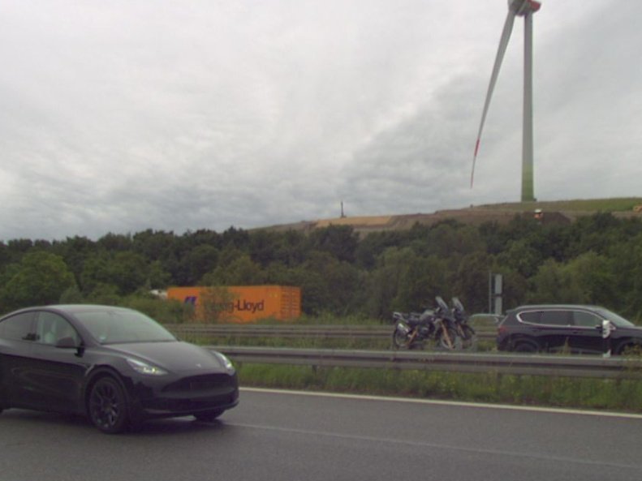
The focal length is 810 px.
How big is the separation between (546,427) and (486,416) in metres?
1.21

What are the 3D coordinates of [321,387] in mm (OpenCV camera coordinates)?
(4, 2675, 14985)

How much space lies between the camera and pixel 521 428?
31.8ft

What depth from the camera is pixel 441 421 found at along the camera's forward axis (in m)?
10.4

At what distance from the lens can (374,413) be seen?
11.4 m

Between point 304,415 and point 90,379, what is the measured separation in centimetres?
305

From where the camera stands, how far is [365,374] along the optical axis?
14.8 m

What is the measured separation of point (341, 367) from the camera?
15277 mm

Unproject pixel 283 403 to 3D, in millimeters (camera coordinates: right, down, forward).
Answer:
(-573, 2477, 12453)

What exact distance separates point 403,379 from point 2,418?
6691mm

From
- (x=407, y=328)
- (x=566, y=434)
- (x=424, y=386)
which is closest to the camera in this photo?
(x=566, y=434)

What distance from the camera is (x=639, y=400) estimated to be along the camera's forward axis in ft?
38.8

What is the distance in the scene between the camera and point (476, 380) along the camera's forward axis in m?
13.5

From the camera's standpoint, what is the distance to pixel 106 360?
450 inches

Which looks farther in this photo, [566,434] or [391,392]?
[391,392]

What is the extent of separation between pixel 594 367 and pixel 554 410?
150 centimetres

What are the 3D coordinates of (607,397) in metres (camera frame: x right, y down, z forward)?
(4.33, 2.32, 12.11)

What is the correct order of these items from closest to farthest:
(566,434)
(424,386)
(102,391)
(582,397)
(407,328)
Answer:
1. (566,434)
2. (102,391)
3. (582,397)
4. (424,386)
5. (407,328)

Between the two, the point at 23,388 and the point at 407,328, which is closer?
the point at 23,388

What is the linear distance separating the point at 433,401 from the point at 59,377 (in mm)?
5616

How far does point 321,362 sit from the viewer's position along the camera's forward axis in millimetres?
15774

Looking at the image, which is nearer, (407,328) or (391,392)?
(391,392)

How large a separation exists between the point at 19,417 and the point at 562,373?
8.28 metres
